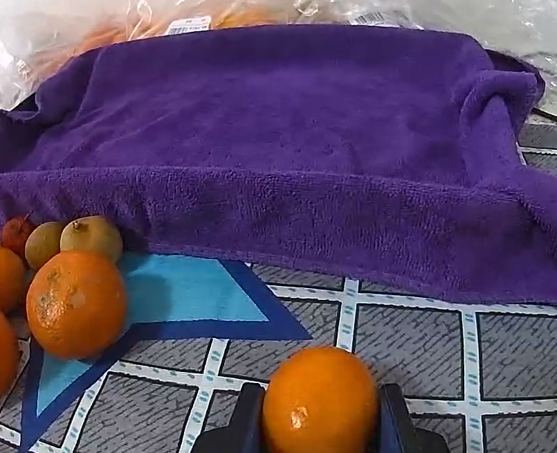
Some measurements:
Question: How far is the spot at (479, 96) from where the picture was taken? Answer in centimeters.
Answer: 18.9 centimeters.

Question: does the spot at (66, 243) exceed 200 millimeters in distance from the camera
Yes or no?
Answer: No.

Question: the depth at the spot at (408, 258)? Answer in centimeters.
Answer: 14.3 centimeters.

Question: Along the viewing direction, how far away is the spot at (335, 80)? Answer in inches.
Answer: 11.3 inches.

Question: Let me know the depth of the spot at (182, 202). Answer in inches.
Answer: 6.4 inches.

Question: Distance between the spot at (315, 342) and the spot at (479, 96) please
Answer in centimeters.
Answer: 14.5 centimeters.

